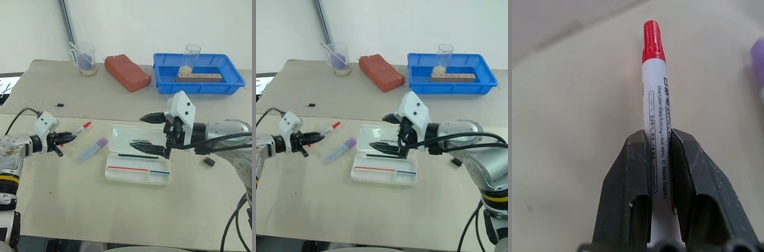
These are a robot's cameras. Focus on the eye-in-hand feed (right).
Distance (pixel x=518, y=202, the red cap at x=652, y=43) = 0.112 m.
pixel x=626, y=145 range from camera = 0.081 m.
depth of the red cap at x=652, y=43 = 0.115 m.
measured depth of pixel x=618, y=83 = 0.140 m.
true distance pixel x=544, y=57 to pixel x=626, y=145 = 0.115 m.
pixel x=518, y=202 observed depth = 0.108 m.
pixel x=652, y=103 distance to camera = 0.099 m.
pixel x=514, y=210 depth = 0.107 m.
